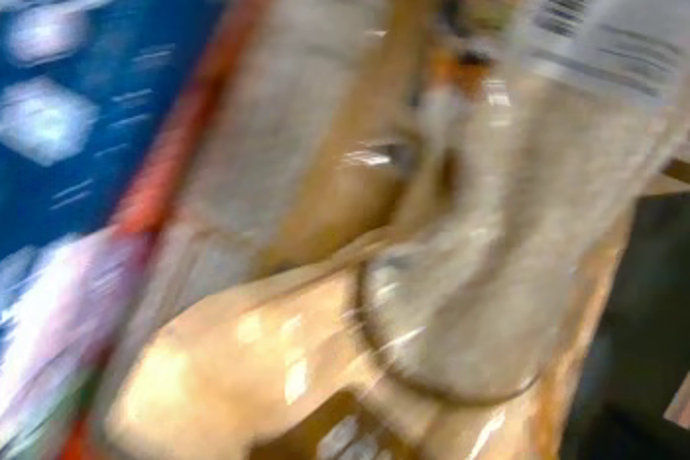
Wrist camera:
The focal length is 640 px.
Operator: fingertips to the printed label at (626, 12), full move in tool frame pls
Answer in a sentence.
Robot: 94mm to the right, 45mm up and 102mm forward to get there.
